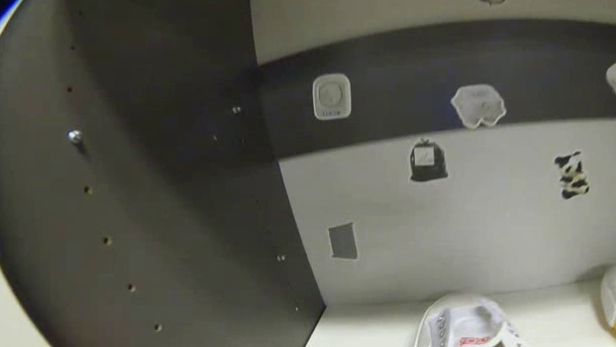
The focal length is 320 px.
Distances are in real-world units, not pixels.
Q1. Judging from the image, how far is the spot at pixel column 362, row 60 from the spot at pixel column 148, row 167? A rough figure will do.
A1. ~20 centimetres

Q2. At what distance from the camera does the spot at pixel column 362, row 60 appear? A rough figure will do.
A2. ~27 centimetres

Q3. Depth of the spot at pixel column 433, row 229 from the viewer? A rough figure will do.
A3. ~28 centimetres

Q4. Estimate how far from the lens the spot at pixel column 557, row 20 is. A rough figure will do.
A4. ~19 centimetres

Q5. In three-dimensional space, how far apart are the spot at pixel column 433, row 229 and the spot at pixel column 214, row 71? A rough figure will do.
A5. ~26 centimetres

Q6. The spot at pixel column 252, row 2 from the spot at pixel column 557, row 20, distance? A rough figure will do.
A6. ~30 centimetres

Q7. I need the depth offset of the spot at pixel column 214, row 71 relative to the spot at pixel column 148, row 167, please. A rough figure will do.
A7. ~7 centimetres

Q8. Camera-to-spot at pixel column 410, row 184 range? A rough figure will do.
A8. ~28 centimetres

